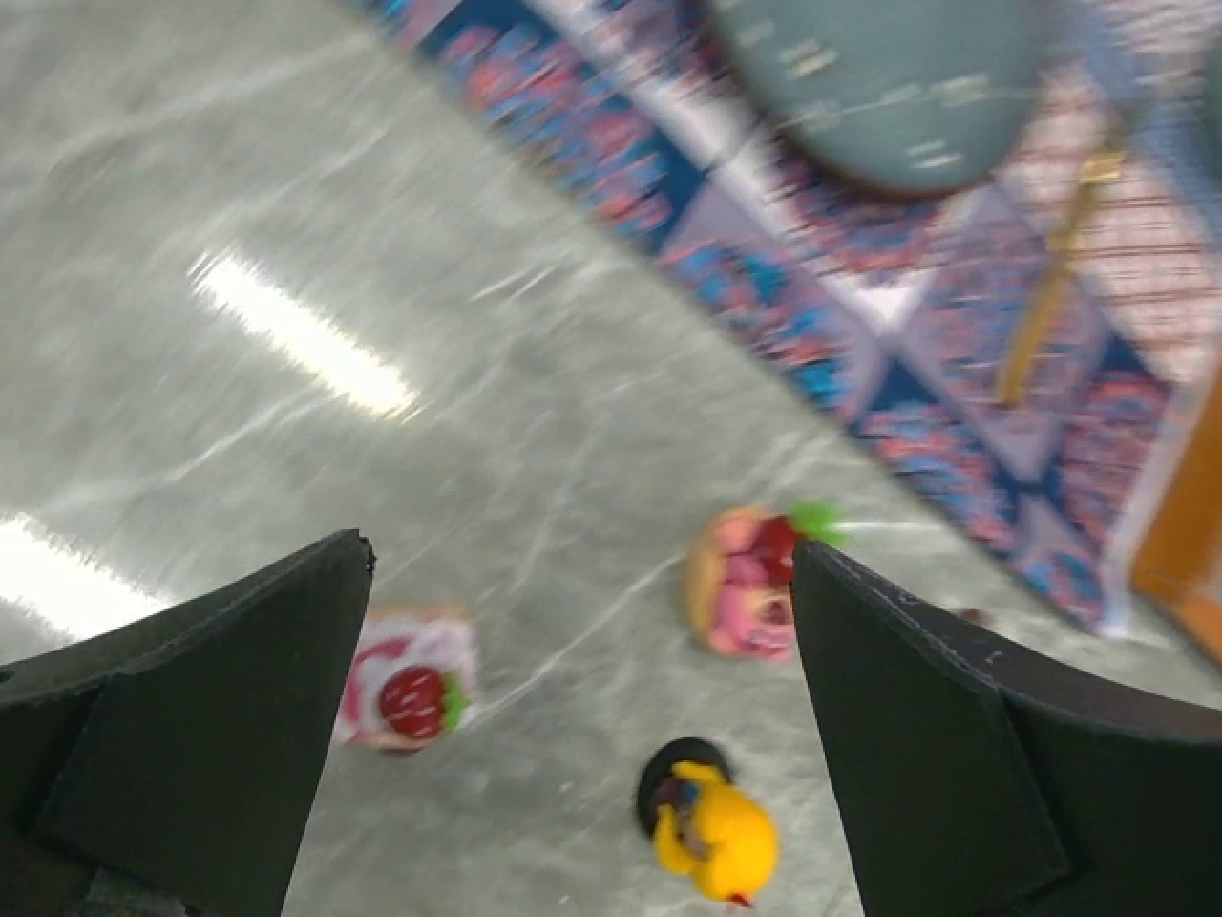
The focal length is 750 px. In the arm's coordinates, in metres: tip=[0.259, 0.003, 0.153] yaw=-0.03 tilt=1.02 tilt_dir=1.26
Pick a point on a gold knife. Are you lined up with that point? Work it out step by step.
Gold knife: at (1100, 170)
Spot straight below the gripper: (437, 536)
Offset right in the image ≈ 0.358 m
Offset up in the image ≈ 0.205 m
Image right, in the arm's axes = (cos(yaw), sin(yaw)) = (cos(-0.03), sin(-0.03)) = (1.000, -0.030)
Image up, in the arm's axes = (-sin(yaw), cos(yaw)) = (0.030, 1.000)
Move = offset right × image right + offset up × image up = 0.358 × (1.000, -0.030) + 0.205 × (0.030, 1.000) = (0.364, 0.194) m
Goal = tip + move = (0.259, 0.003) + (0.364, 0.194) = (0.623, 0.197) m
Distance to move = √(0.364² + 0.194²) = 0.412 m
Lined up (within 0.02 m)? 0.412 ≥ 0.02, so no
